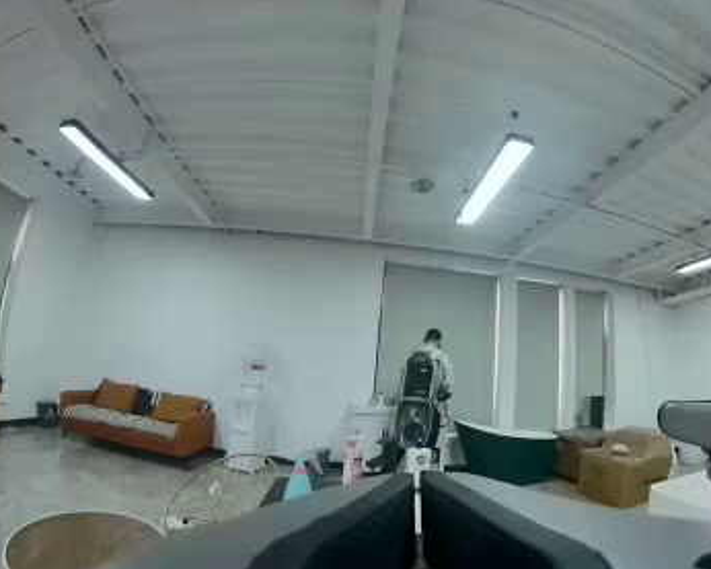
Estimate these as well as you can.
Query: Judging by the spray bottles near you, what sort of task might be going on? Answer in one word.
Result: Cleaning
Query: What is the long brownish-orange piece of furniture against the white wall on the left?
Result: A sofa
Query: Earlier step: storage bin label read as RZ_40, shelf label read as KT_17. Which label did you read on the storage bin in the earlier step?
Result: RZ_40
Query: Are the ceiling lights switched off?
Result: No, they are on.
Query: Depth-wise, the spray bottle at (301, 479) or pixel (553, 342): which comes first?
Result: spray bottle at (301, 479)
